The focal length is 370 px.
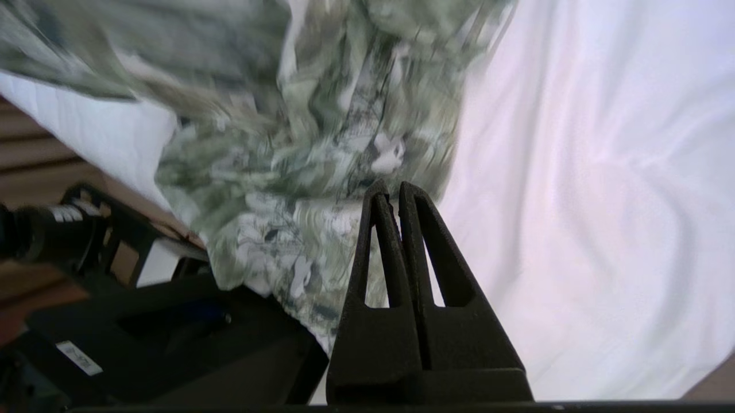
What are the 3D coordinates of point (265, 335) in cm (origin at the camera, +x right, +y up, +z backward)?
(-10.8, -13.2, -38.3)

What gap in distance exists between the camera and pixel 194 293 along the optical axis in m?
0.406

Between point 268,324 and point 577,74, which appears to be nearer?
point 577,74

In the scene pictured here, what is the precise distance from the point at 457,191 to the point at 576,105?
11.0cm

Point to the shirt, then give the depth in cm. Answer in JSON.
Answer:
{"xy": [322, 132], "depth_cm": 30.9}

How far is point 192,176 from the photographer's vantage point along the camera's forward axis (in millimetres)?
384

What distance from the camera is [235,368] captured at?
1.090ft

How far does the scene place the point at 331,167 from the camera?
12.73 inches

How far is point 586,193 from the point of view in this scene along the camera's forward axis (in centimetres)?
28.2

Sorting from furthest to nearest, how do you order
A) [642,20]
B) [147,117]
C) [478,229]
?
[147,117] → [478,229] → [642,20]

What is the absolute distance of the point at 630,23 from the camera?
9.32 inches

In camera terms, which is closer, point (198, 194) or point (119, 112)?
point (198, 194)

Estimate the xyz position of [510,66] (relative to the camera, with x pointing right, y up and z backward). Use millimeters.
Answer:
(107, 107, -277)

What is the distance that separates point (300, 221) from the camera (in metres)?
0.350

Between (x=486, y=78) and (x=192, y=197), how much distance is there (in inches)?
12.03

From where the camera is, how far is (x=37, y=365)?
0.254 metres

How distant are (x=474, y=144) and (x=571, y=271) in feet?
0.420

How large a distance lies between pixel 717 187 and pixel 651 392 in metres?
0.168
